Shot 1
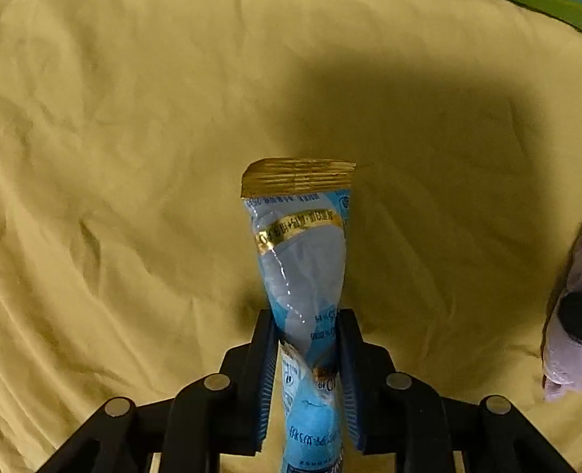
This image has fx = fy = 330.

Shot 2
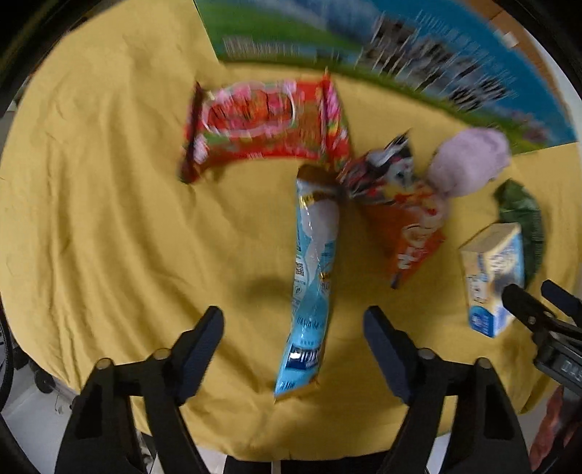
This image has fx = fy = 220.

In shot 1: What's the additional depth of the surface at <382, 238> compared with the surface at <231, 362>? 2.6 cm
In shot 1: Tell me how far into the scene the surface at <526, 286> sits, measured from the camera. 11.2 cm
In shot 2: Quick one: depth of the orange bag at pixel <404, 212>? 12.7 cm
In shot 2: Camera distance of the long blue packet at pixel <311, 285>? 13.1 cm
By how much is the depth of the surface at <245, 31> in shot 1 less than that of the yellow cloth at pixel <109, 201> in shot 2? 2.4 cm
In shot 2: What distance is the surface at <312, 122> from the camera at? 12.7 cm
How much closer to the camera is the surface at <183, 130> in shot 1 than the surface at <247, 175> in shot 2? 2.4 cm
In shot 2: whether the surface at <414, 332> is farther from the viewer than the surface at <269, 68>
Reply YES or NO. YES
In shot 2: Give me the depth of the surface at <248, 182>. 14.0 cm
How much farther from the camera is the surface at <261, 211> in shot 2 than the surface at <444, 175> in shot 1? 3.3 cm
